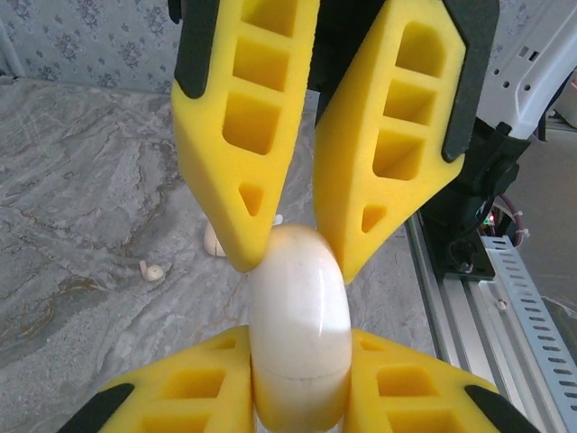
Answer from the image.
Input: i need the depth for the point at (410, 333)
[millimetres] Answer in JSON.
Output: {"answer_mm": 349}
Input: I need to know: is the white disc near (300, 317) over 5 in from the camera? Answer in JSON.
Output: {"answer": false}
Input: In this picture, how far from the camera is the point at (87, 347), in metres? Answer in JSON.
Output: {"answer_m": 0.304}
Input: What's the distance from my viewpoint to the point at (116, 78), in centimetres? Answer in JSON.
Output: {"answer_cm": 68.0}
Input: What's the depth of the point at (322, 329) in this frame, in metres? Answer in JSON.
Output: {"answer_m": 0.066}
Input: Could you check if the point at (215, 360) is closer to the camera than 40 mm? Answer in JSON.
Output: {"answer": false}
